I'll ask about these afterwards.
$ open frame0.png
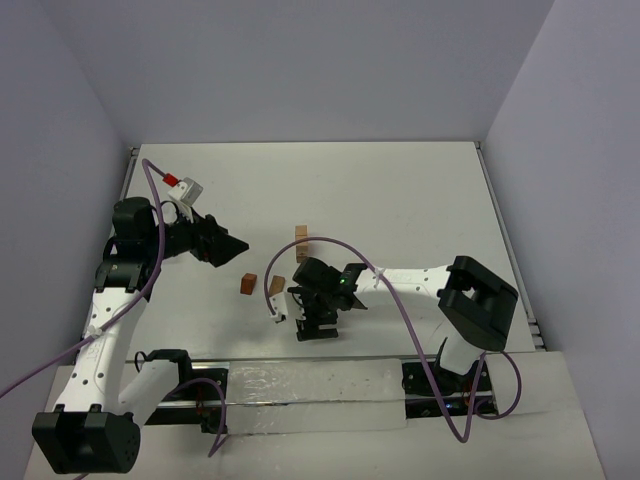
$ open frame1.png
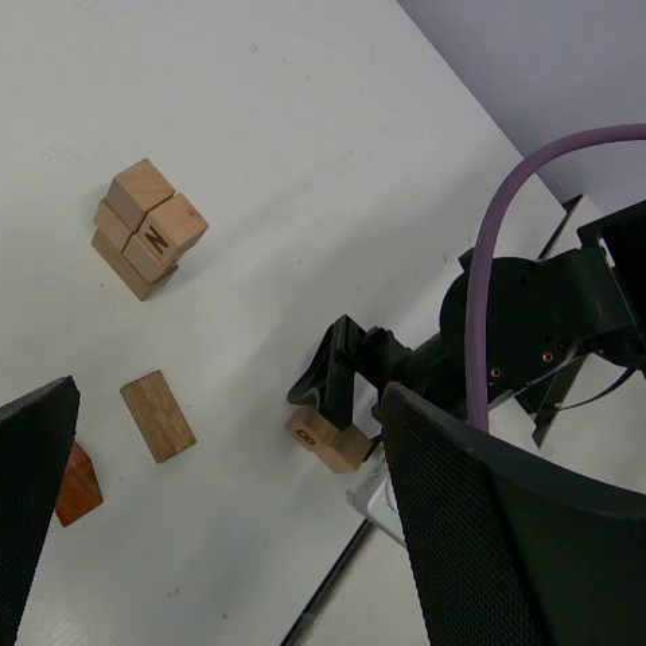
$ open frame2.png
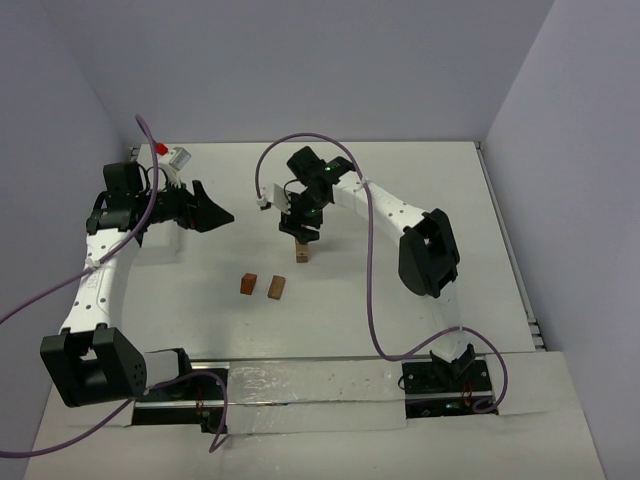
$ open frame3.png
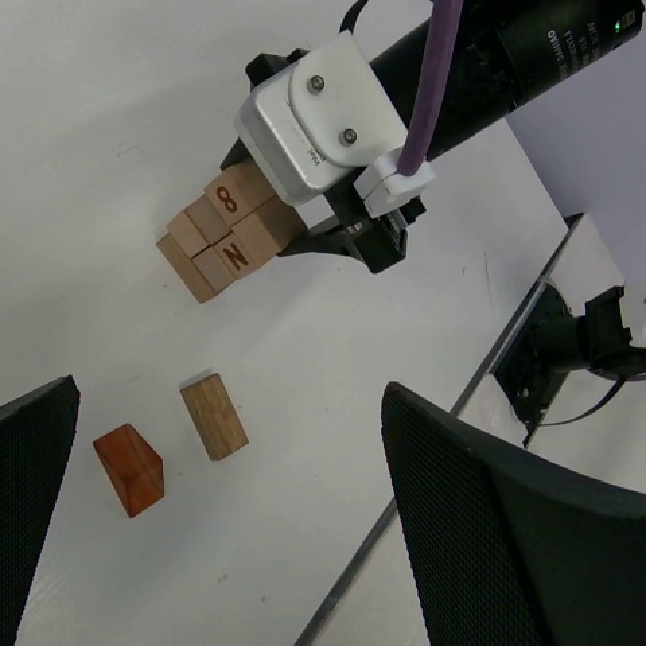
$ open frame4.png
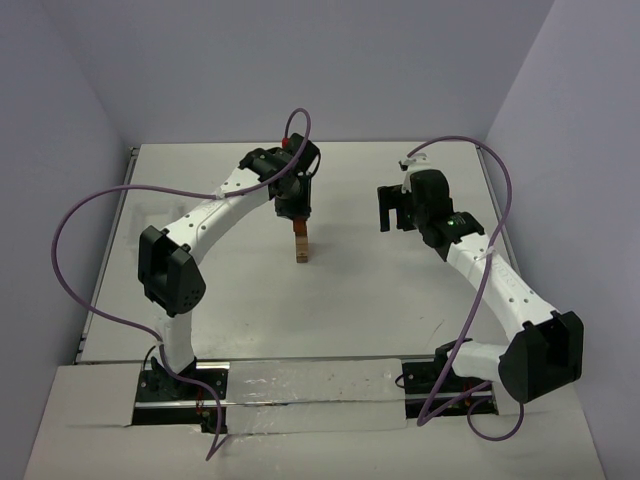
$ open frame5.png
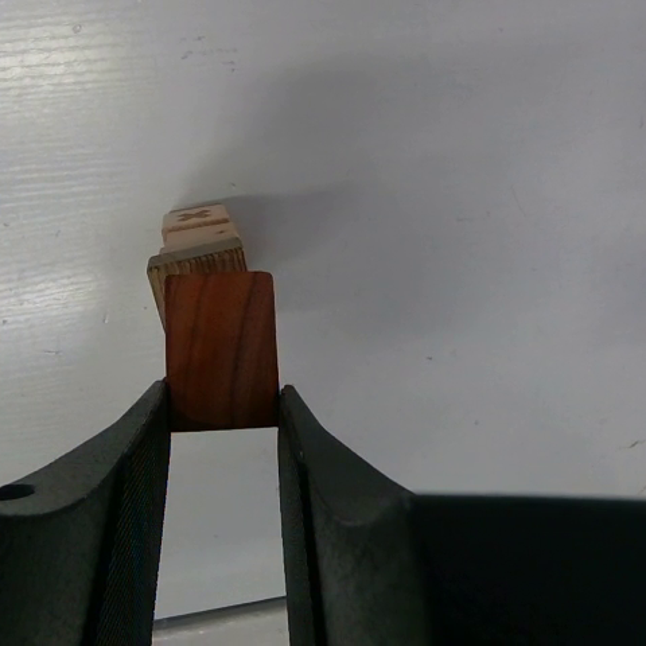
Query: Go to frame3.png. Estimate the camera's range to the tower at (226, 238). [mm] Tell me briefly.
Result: The tower at (226, 238) sits about 356 millimeters away.
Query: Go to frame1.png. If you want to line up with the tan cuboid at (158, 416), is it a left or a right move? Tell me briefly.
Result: Going by the photo, left.
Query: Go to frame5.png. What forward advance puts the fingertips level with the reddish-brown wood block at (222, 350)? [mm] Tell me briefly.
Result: Approx. 9 millimeters.
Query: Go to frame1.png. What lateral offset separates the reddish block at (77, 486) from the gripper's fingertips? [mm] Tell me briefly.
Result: 101 millimeters left or so.
